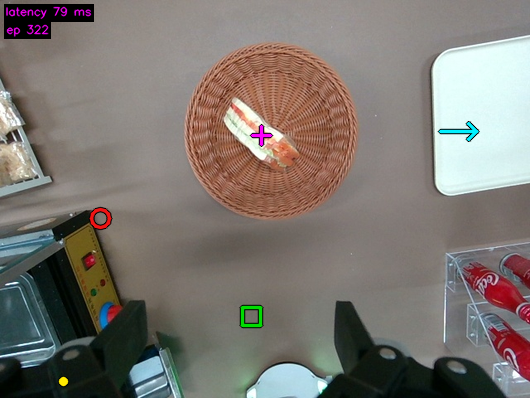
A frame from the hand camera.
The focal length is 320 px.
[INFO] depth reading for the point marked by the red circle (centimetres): 63
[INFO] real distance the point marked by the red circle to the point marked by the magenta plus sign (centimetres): 38
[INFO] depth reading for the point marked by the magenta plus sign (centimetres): 49
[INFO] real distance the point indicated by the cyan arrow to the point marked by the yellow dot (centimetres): 70
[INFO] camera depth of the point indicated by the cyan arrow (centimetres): 60
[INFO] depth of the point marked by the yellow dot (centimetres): 9
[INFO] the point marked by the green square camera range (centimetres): 69
